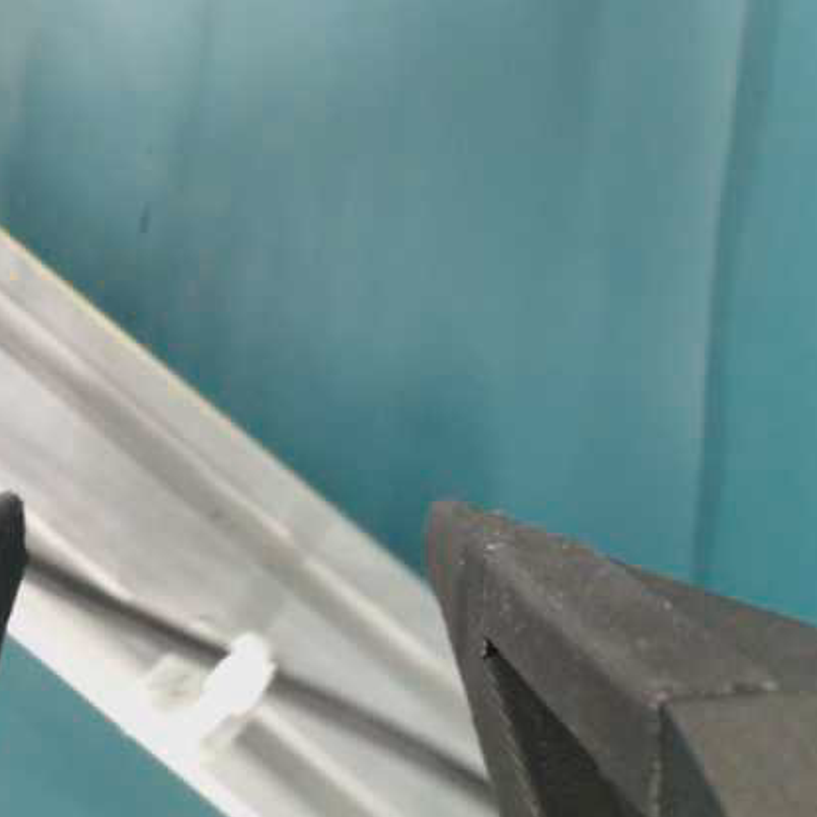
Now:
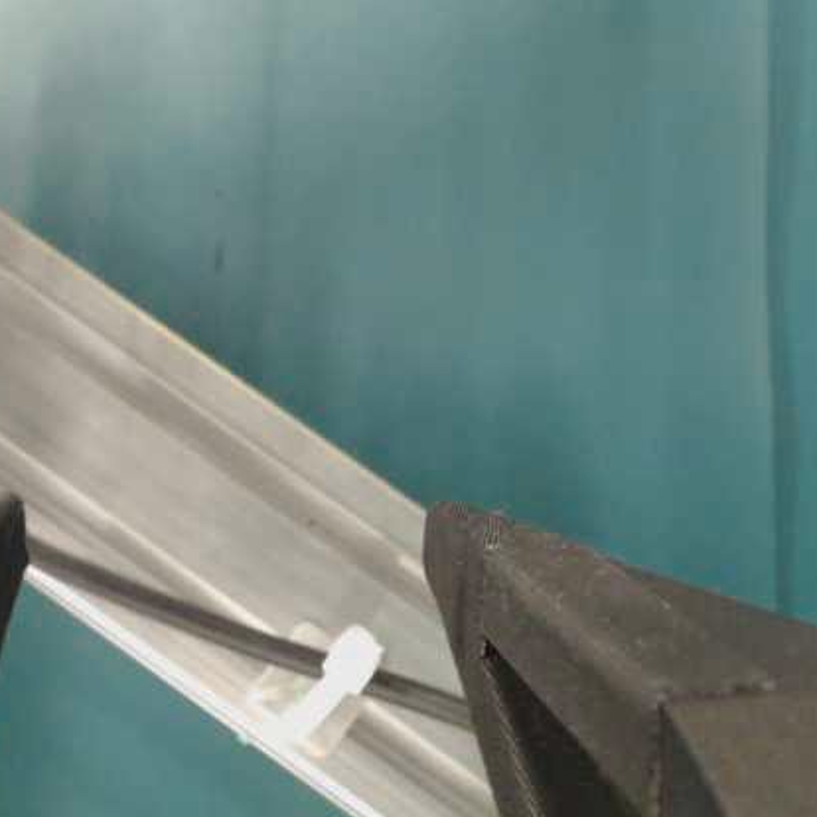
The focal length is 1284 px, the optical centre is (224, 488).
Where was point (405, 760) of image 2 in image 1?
[294, 770]
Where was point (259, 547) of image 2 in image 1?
[159, 537]
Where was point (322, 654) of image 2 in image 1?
[218, 656]
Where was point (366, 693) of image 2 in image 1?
[261, 699]
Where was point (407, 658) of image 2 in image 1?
[305, 663]
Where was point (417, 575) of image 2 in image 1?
[324, 577]
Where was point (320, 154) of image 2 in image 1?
[253, 117]
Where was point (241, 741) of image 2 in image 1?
[123, 733]
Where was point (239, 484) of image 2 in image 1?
[143, 468]
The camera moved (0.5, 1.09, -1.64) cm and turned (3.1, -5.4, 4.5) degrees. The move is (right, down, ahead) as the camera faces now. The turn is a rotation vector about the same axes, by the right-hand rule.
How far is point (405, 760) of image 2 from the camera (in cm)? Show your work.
Match in image 1: (294, 770)
Lens distortion: small
Corrected for the turn = (294, 770) rotated by (-3.1, 5.4, -4.5) degrees = (443, 836)
Parallax in y = 836 − 760 = 76 px
Pixels from centre = 836 − 488 = 348 px
Depth = (focal length × move down − pixels from centre × move ahead) / parallax = (1284 × 1.09 − 348 × (-1.64)) / 76 = (1399.56 − (-570.72)) / 76 = 1970.28 / 76 = 25.9 cm
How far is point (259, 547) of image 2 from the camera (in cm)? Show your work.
Match in image 1: (159, 537)
Lens distortion: small
Corrected for the turn = (159, 537) rotated by (-3.1, 5.4, -4.5) degrees = (287, 607)
Parallax in y = 607 − 547 = 60 px
Pixels from centre = 607 − 488 = 119 px
Depth = (focal length × move down − pixels from centre × move ahead) / parallax = (1284 × 1.09 − 119 × (-1.64)) / 60 = (1399.56 − (-195.16)) / 60 = 1594.72 / 60 = 26.6 cm
